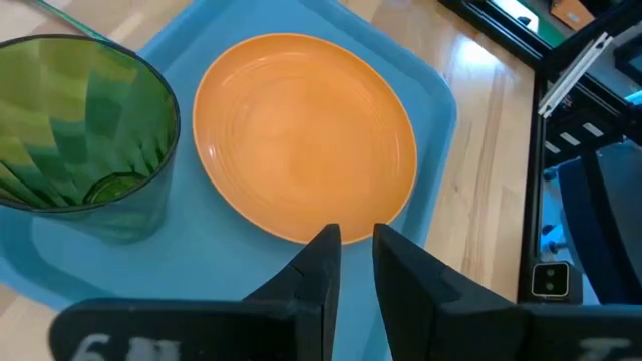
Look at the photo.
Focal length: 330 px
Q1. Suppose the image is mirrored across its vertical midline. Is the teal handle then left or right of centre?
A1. right

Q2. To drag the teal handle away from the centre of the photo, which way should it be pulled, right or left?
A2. left

